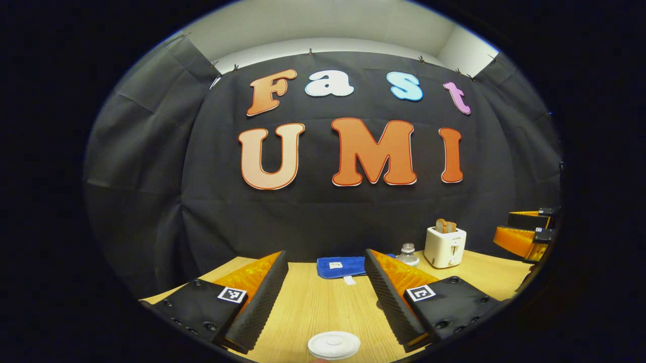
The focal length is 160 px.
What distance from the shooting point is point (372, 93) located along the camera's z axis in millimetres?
650

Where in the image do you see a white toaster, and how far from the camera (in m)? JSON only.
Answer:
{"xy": [444, 245], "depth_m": 0.414}

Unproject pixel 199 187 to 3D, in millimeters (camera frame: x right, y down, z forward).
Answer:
(-576, 11, 592)

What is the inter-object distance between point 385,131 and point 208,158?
0.830 m

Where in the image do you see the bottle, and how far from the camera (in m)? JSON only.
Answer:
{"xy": [407, 253], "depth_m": 0.285}

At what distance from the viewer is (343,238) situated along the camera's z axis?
645 millimetres

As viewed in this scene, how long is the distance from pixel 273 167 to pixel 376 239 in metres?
0.564

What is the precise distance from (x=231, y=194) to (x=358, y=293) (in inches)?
26.95

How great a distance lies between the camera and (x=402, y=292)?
0.067 metres

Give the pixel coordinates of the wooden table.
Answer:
(323, 307)

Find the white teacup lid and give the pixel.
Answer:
(333, 345)

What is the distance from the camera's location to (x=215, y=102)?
62.1cm

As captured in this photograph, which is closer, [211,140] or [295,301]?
[295,301]

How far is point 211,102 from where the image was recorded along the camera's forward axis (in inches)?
23.97

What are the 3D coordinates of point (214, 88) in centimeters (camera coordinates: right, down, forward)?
(-62.9, -63.7, 60.9)

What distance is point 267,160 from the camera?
668 millimetres

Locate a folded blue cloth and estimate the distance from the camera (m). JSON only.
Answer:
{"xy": [340, 266], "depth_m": 0.575}

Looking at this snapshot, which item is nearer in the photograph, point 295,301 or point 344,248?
point 295,301

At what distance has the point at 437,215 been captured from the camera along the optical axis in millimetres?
593

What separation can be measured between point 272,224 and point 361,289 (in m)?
0.467

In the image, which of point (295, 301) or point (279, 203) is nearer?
point (295, 301)

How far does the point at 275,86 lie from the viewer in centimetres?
67.5
